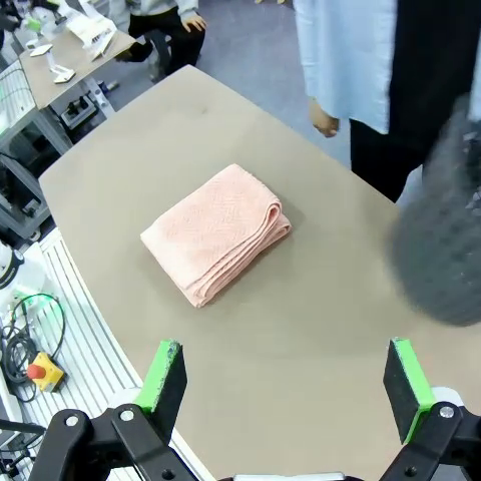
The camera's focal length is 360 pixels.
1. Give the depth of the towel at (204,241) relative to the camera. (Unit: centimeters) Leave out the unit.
67.2
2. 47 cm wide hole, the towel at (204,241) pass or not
Yes
